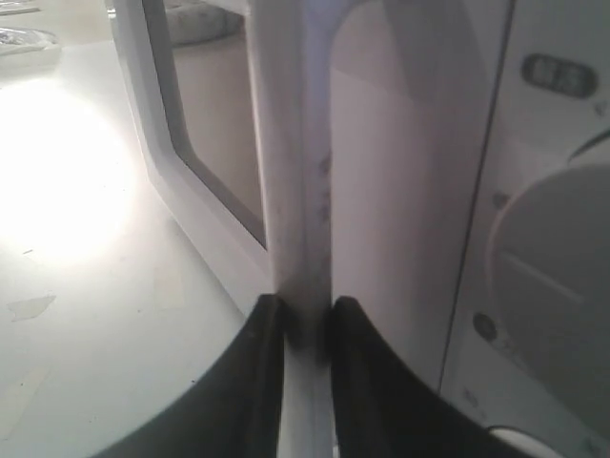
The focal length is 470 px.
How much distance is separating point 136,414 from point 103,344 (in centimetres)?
5.8

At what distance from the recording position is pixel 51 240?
1.242ft

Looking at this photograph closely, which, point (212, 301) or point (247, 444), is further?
point (212, 301)

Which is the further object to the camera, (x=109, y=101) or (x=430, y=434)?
(x=109, y=101)

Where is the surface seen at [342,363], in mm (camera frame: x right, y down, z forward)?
(7, 28, 85)

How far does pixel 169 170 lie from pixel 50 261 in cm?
11.9

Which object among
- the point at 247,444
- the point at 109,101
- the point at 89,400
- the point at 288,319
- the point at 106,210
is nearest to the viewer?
the point at 247,444

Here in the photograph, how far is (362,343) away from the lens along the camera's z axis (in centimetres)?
8.8

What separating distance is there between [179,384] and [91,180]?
0.27m

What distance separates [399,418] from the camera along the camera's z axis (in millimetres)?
68

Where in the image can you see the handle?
[300,191]

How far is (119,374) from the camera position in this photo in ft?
0.88

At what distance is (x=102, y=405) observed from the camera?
253 millimetres

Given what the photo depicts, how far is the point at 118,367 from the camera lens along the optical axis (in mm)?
273

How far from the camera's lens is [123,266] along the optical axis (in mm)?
349

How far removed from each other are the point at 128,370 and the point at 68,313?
0.07 m

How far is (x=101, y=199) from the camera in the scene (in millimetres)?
429

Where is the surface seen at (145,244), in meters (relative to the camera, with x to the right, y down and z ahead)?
(-0.124, 0.028, 0.371)
